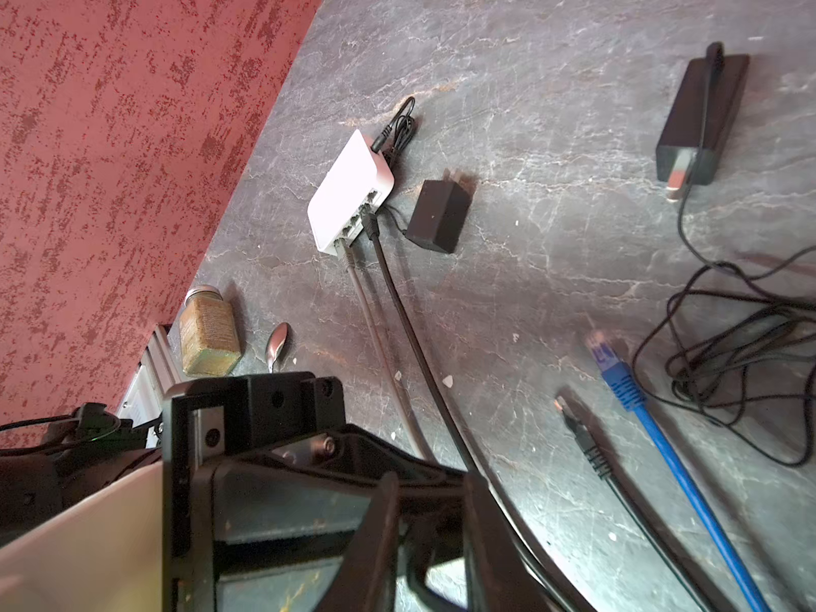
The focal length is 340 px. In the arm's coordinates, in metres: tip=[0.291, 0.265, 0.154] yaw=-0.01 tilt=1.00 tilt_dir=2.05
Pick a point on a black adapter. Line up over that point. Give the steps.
Black adapter: pixel (715, 75)
Where the gripper would land: (440, 489)
Offset right in the image ≈ 0.110 m
Offset up in the image ≈ 0.171 m
Image right, in the arm's axes = (cos(yaw), sin(yaw)) = (cos(-0.01), sin(-0.01)) = (1.000, -0.010)
Image up, in the arm's axes = (-sin(yaw), cos(yaw)) = (0.010, 1.000)
Move = offset right × image right + offset up × image up = 0.110 × (1.000, -0.010) + 0.171 × (0.010, 1.000) = (0.112, 0.170) m
Target = tip + move = (0.291, 0.265) + (0.112, 0.170) = (0.403, 0.435) m
Length of the move = √(0.112² + 0.170²) = 0.204 m
Lined up to begin with (within 0.02 m)? 0.204 ≥ 0.02, so no
